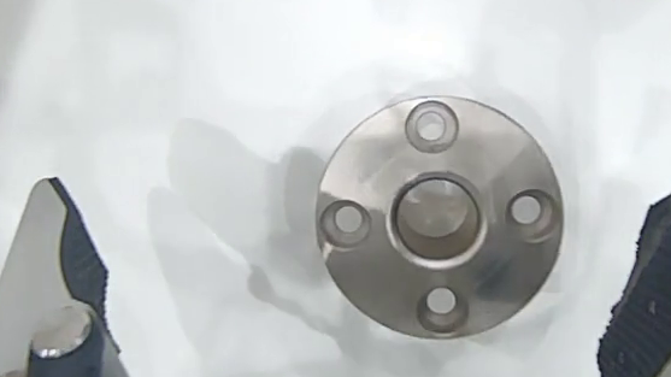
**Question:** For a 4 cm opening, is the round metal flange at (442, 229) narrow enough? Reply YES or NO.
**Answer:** NO

